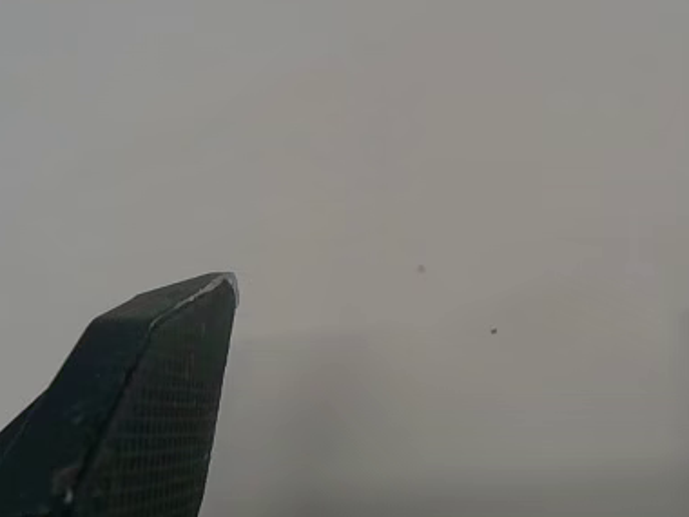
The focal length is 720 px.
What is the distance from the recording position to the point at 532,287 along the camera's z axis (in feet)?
0.386

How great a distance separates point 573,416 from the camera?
0.337 ft

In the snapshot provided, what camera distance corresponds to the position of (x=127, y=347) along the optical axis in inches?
2.88

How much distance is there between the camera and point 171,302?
0.083 m

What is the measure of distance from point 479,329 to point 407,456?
0.025 m

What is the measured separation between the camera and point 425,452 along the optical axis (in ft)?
0.333

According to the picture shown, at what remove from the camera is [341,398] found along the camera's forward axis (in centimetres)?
10.9

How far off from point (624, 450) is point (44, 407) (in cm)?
7.3

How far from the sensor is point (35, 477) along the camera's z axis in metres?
0.062

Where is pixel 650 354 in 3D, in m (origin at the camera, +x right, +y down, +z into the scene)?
(0.047, 0.015, 0.105)

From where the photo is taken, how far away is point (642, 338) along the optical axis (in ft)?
0.351

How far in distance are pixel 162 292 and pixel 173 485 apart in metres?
0.024

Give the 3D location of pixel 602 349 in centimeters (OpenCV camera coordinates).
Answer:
(4.0, 1.4, 10.8)

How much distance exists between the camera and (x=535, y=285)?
11.8 cm

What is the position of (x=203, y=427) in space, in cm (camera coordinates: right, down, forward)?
(-1.6, 2.0, 8.8)

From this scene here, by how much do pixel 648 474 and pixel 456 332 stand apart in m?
0.036

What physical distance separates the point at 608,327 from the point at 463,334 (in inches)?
0.91

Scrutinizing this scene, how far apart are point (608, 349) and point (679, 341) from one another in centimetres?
1.1
